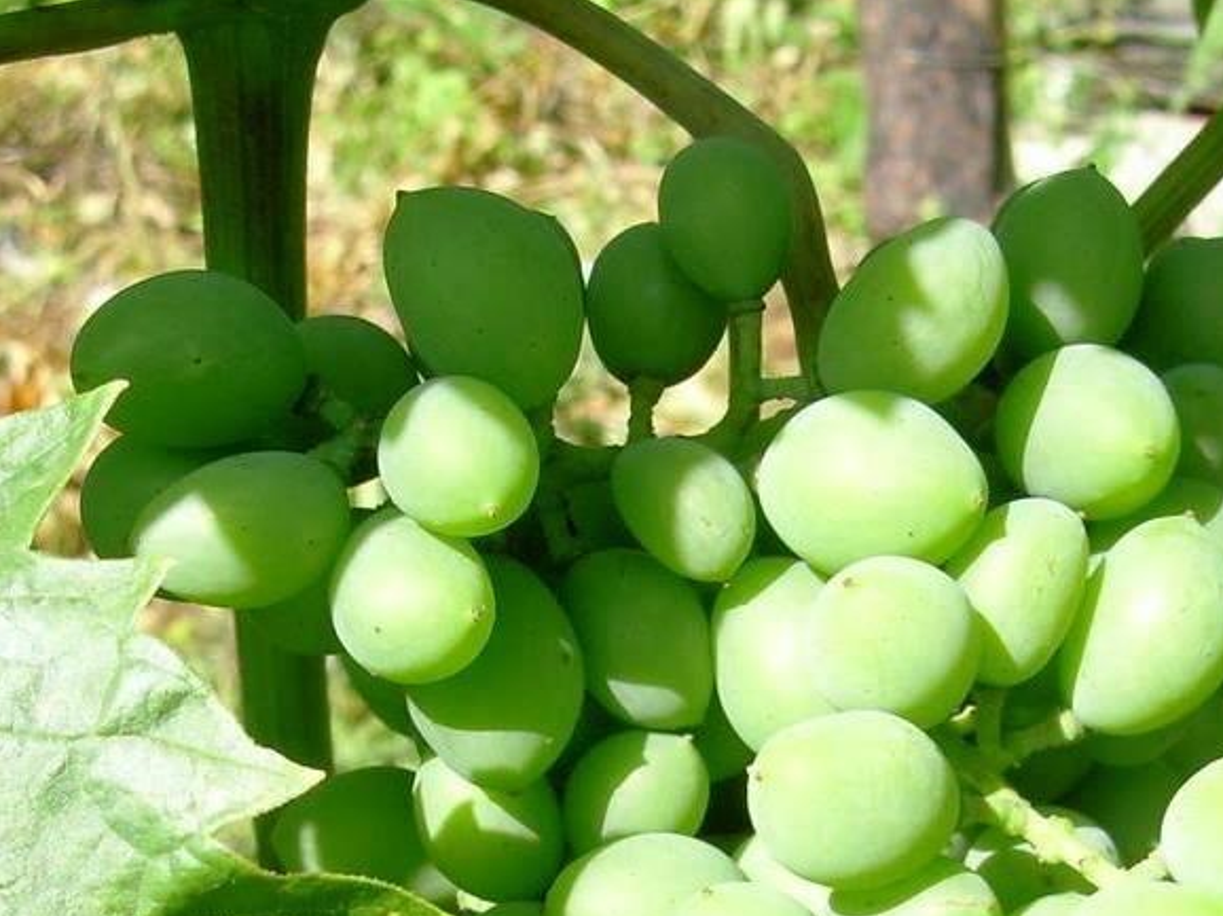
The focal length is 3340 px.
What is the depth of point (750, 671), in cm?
30.2
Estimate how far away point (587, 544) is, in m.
0.31
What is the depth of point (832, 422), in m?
0.30
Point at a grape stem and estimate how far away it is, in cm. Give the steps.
Position in the image: (1029, 819)
Edges: (942, 749), (1116, 883)
Size in the image = √((1116 − 942)² + (883 − 749)²) = 220 px
Physical size ≈ 1.9 cm
Distance from the camera = focal length × physical size / size in the image = 3340 × 1.9 / 220 = 28.8 cm
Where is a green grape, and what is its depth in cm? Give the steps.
Position in the image: (191, 360)
Edges: (70, 347), (305, 371)
Size in the image = √((305 − 70)² + (371 − 347)²) = 236 px
Physical size ≈ 2.1 cm
Distance from the camera = focal length × physical size / size in the image = 3340 × 2.1 / 236 = 29.7 cm
